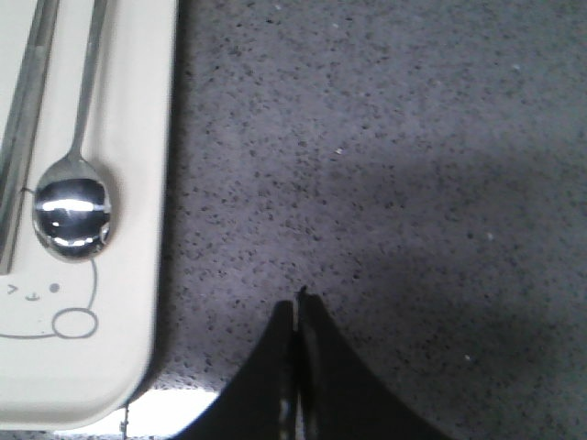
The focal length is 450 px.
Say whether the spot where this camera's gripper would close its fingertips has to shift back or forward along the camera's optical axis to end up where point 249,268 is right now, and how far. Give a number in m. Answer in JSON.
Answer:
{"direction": "forward", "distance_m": 0.094}

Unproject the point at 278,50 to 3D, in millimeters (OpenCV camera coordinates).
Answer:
(-6, -81, 232)

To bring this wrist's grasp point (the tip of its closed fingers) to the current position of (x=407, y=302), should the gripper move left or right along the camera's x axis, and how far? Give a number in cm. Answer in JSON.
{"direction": "right", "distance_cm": 5.0}

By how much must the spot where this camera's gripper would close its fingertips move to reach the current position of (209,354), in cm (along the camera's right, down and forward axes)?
(-3.9, 3.3, 8.7)

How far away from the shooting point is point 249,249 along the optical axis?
0.212 m

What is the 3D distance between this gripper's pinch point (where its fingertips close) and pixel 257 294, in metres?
0.093

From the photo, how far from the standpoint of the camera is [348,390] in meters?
0.073

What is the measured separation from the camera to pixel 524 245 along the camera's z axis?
0.208 meters

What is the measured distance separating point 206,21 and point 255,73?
0.129ft

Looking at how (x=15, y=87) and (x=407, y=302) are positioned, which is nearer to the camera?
(x=407, y=302)

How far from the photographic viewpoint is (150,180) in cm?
21.7

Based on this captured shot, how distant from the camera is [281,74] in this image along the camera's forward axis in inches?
9.04

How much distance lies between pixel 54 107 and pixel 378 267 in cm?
17.8

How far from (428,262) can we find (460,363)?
0.045 meters

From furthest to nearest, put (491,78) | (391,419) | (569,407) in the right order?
1. (491,78)
2. (569,407)
3. (391,419)

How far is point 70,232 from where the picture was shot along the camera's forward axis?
8.11 inches

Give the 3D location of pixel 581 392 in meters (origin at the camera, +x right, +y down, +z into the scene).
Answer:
(0.125, 0.079, 0.195)

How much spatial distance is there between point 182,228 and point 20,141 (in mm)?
93

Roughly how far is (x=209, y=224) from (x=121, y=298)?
0.170 feet

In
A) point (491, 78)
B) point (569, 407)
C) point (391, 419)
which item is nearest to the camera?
point (391, 419)

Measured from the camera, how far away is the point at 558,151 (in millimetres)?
217

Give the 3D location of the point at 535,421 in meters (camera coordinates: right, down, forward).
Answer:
(0.104, 0.090, 0.193)

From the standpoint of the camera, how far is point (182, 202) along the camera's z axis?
8.59 inches

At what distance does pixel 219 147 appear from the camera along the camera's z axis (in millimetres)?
223

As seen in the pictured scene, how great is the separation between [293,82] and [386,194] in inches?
2.88

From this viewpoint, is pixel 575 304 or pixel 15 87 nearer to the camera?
pixel 575 304
